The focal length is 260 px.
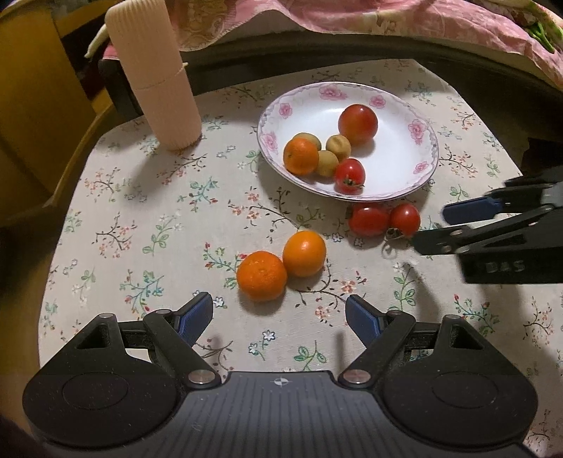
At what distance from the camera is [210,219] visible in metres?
0.235

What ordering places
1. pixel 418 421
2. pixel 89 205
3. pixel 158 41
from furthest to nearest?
pixel 89 205
pixel 158 41
pixel 418 421

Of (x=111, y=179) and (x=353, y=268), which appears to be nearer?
(x=353, y=268)

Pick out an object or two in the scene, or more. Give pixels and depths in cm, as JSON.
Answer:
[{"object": "big tomato", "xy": [357, 119], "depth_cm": 22.9}, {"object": "flowered cloth", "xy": [140, 229], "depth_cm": 23.3}, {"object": "tall ribbed pink cylinder", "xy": [154, 73], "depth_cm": 19.0}, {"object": "small tomato", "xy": [349, 175], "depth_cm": 20.6}]

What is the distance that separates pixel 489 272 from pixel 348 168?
0.452ft

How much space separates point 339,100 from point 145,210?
0.829ft

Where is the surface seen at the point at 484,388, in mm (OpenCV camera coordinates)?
(52, 38, 44)

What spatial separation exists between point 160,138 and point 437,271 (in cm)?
31.2

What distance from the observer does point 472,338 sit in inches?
2.70

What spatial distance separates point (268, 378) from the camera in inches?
2.39

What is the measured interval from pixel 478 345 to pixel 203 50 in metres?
0.391

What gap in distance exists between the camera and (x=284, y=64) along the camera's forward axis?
289 mm

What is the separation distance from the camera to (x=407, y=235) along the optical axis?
0.199 m

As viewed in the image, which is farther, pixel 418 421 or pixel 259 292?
pixel 259 292

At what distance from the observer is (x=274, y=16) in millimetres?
233

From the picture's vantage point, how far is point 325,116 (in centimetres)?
28.0

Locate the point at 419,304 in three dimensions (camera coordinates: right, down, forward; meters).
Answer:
(0.109, 0.053, 0.183)

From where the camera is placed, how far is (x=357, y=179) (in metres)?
0.209
